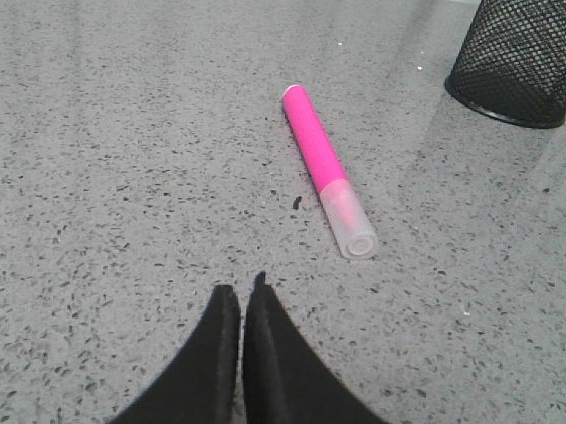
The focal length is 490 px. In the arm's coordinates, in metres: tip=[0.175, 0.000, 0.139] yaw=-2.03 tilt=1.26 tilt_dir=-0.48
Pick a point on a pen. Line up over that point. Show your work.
Pen: pixel (327, 170)
Where the gripper would land: (229, 410)
Error right in the picture: about 0.042 m
Error up in the picture: about 0.110 m
Picture right, in the arm's axes = (cos(yaw), sin(yaw)) = (cos(-2.03), sin(-2.03)) = (-0.443, -0.896)
Picture up, in the arm's axes = (-sin(yaw), cos(yaw)) = (0.896, -0.443)
Move = error right * picture right + error up * picture up = 0.042 * (-0.443, -0.896) + 0.110 * (0.896, -0.443) = (0.080, -0.086) m
Goal = tip + move = (0.175, 0.000) + (0.080, -0.086) = (0.255, -0.086) m
Distance to move = sqrt(0.080^2 + (-0.086)^2) = 0.117 m
Lined up before the move (within 0.02 m)? 0.117 >= 0.02, so no
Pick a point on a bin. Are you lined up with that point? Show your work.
Bin: pixel (516, 43)
Where the gripper would land: (229, 410)
Error right in the picture: about 0.173 m
Error up in the picture: about 0.227 m
Picture right, in the arm's axes = (cos(yaw), sin(yaw)) = (cos(-2.03), sin(-2.03)) = (-0.443, -0.896)
Picture up, in the arm's axes = (-sin(yaw), cos(yaw)) = (0.896, -0.443)
Move = error right * picture right + error up * picture up = 0.173 * (-0.443, -0.896) + 0.227 * (0.896, -0.443) = (0.127, -0.256) m
Goal = tip + move = (0.175, 0.000) + (0.127, -0.256) = (0.302, -0.256) m
Distance to move = sqrt(0.127^2 + (-0.256)^2) = 0.286 m
Lined up (within 0.02 m)? 0.286 >= 0.02, so no
